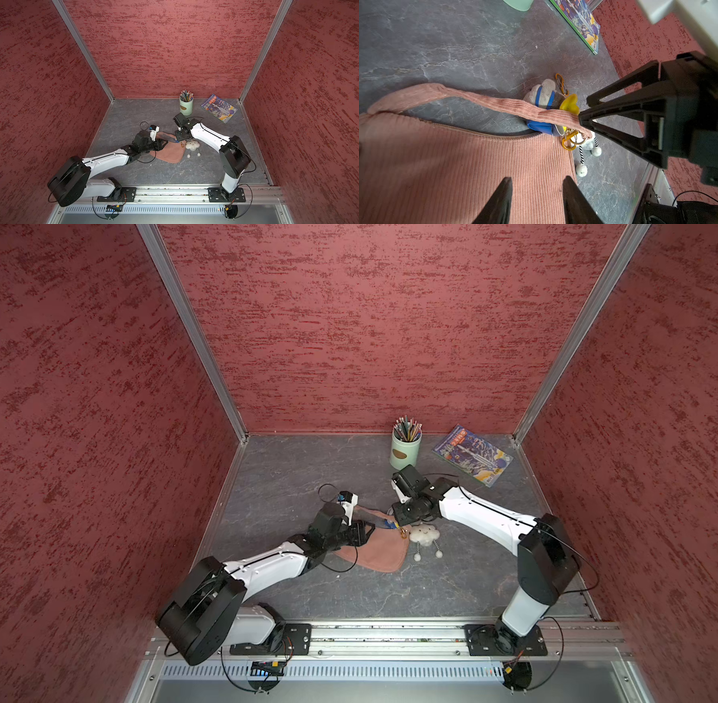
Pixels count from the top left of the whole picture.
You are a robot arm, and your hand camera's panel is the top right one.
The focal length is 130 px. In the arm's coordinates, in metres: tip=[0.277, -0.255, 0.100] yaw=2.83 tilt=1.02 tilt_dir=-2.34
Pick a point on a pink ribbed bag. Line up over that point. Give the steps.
Pink ribbed bag: at (456, 164)
Going straight down, the gripper lands at: (501, 176)
Gap right in the image ≈ -0.048 m
Gap up in the image ≈ 0.013 m
Image right, in the arm's axes = (cos(yaw), sin(yaw)) = (cos(2.83), sin(2.83)) = (-0.952, 0.307)
Image up, in the arm's axes = (-sin(yaw), cos(yaw)) = (-0.307, -0.952)
Move = gap right × image right + gap up × image up = -0.048 × (-0.952, 0.307) + 0.013 × (-0.307, -0.952) = (0.042, -0.027) m
Target = tip + move = (0.277, -0.255) + (0.042, -0.027) = (0.319, -0.282) m
Distance to move = √(0.042² + (-0.027)²) = 0.050 m
Lined up before moving (within 0.02 m)? 0.050 ≥ 0.02, so no
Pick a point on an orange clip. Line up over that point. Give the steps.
Orange clip: at (568, 141)
Going straight down, the gripper lands at: (501, 176)
Gap right in the image ≈ 0.111 m
Gap up in the image ≈ 0.049 m
Image right, in the arm's axes = (cos(yaw), sin(yaw)) = (cos(2.83), sin(2.83)) = (-0.952, 0.307)
Image up, in the arm's axes = (-sin(yaw), cos(yaw)) = (-0.307, -0.952)
Move = gap right × image right + gap up × image up = 0.111 × (-0.952, 0.307) + 0.049 × (-0.307, -0.952) = (-0.121, -0.013) m
Target = tip + move = (0.277, -0.255) + (-0.121, -0.013) = (0.156, -0.268) m
Distance to move = √((-0.121)² + (-0.013)²) = 0.122 m
Lined up before moving (within 0.02 m)? 0.122 ≥ 0.02, so no
